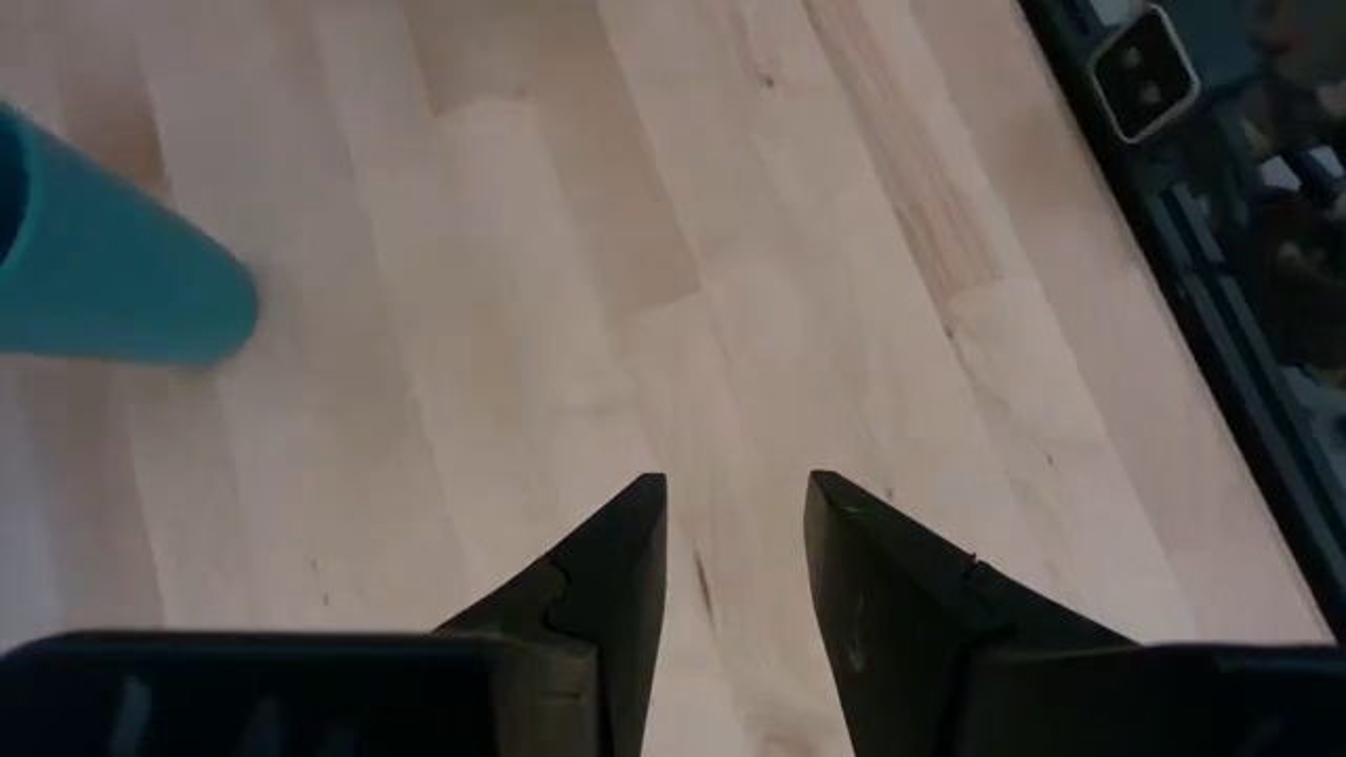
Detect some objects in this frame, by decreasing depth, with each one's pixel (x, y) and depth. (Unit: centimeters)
black metal frame: [1212, 312], 28.9 cm
teal cup: [91, 266], 22.6 cm

